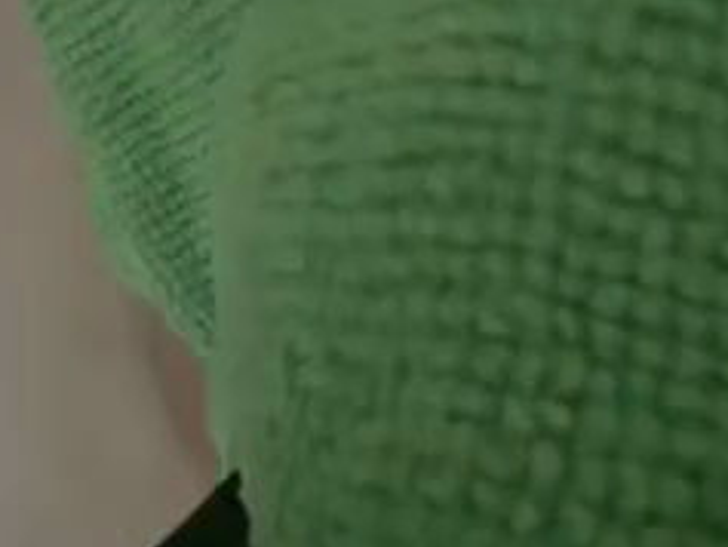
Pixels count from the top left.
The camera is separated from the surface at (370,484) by 6.3 cm.
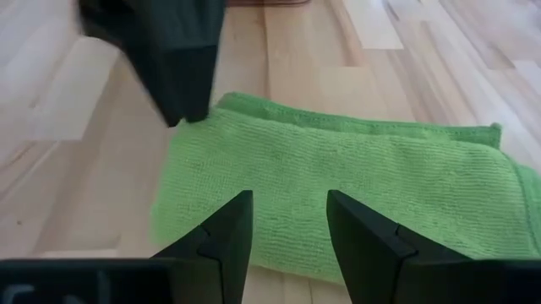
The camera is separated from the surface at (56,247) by 15.2 cm.
